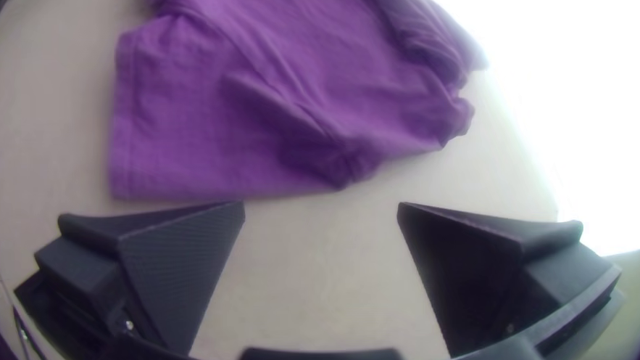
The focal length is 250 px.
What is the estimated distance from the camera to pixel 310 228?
0.177 metres

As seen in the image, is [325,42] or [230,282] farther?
[325,42]

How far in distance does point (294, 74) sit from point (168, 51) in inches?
4.10

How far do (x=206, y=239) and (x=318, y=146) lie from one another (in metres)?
0.109

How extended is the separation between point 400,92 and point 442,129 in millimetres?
52

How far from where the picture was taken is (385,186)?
7.97 inches

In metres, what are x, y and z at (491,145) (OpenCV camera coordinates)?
(0.224, -0.037, 0.267)

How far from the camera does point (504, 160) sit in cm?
27.4

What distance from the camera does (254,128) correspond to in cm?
16.5

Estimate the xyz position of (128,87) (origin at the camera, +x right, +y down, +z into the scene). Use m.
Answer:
(-0.149, -0.064, 0.140)

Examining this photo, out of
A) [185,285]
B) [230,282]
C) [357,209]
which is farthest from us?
[357,209]

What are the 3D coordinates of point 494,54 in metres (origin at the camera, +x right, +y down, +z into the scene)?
(0.321, -0.215, 0.327)

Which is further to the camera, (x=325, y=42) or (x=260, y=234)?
(x=325, y=42)

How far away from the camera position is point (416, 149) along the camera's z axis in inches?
7.86

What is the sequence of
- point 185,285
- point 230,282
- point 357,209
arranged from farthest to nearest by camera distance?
point 357,209, point 230,282, point 185,285

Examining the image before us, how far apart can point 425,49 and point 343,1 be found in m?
0.107

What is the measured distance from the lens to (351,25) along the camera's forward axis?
21.7cm

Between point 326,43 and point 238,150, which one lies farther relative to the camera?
point 326,43

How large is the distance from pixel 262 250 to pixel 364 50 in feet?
0.643

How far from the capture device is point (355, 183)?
0.192 m

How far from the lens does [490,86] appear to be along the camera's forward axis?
0.294 metres

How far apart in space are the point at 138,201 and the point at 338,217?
146 mm

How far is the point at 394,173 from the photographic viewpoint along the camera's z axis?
207 mm
